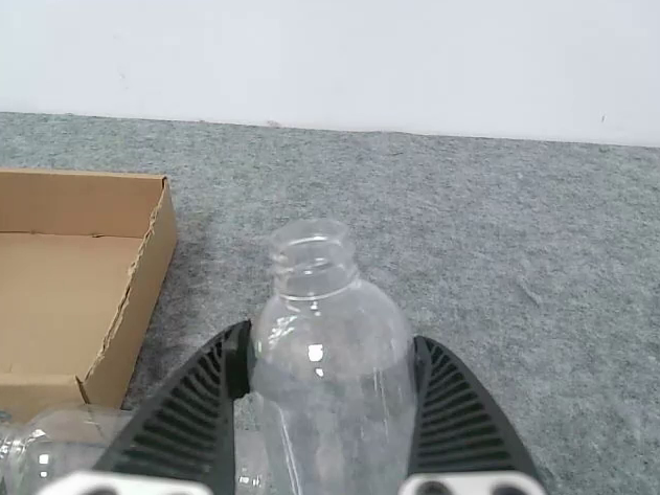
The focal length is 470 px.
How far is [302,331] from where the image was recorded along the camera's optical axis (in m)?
0.128

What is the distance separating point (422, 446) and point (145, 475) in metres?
0.048

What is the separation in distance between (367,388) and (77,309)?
0.233m

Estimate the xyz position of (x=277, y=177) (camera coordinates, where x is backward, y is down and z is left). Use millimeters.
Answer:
(-402, -60, 45)

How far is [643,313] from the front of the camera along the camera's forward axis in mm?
314

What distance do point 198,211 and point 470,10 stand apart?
11.10 inches

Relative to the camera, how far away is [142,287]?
0.262 meters

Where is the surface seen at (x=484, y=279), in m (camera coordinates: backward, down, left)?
(-0.328, 0.023, -0.108)

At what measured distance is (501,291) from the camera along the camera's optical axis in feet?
1.053

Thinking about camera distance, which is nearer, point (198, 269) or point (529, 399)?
point (529, 399)

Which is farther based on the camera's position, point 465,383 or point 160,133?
point 160,133

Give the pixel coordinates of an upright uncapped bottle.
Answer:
[310, 255]

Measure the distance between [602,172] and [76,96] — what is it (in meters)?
0.500

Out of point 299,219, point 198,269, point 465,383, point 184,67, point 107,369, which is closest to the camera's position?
point 465,383

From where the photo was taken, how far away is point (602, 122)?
461 mm

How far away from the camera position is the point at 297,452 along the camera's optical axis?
0.417 ft

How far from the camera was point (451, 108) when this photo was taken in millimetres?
455

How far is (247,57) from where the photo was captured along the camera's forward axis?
426mm
